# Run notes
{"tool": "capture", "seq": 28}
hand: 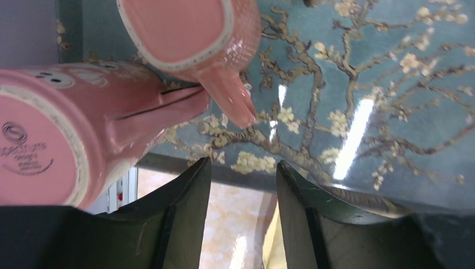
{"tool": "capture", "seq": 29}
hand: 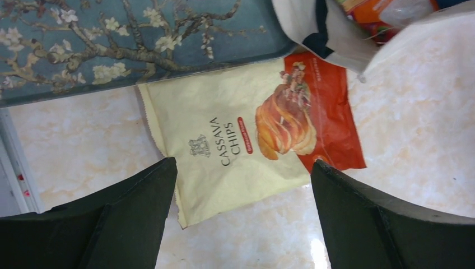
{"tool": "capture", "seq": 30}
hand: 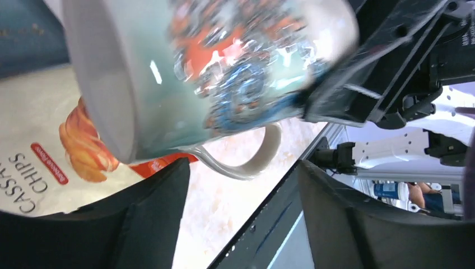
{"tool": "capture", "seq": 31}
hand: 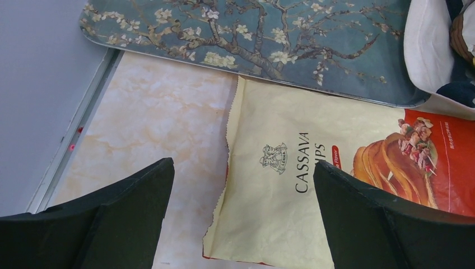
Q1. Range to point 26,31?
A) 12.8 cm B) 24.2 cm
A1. B) 24.2 cm

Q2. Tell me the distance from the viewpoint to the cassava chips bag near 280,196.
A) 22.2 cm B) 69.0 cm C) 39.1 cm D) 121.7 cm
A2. A) 22.2 cm

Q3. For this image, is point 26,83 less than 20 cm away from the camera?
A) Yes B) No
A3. B) No

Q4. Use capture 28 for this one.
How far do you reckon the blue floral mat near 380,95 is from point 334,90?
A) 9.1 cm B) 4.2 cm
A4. B) 4.2 cm

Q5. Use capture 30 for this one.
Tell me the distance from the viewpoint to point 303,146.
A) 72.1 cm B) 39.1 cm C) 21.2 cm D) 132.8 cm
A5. A) 72.1 cm

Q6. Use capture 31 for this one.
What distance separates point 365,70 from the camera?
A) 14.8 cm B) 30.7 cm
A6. B) 30.7 cm

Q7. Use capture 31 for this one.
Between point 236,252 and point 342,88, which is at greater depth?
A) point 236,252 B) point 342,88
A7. B) point 342,88

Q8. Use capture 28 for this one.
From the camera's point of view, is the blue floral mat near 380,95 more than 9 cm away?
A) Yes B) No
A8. A) Yes

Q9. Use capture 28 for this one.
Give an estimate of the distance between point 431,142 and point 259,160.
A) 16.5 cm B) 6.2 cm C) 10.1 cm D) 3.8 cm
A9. A) 16.5 cm

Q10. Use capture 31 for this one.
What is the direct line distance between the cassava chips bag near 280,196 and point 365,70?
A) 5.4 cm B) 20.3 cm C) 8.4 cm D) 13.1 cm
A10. B) 20.3 cm

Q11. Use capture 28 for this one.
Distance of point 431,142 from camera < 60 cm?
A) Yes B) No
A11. A) Yes

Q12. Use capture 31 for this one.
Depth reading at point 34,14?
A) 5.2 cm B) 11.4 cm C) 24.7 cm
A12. C) 24.7 cm

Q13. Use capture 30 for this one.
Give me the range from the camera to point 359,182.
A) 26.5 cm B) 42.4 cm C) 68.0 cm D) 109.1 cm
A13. D) 109.1 cm

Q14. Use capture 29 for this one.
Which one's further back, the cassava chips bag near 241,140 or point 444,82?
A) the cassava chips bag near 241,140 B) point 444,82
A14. B) point 444,82

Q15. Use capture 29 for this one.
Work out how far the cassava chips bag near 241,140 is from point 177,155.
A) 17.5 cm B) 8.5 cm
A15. B) 8.5 cm

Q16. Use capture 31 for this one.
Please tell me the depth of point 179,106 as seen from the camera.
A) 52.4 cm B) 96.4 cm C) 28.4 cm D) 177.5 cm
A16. C) 28.4 cm

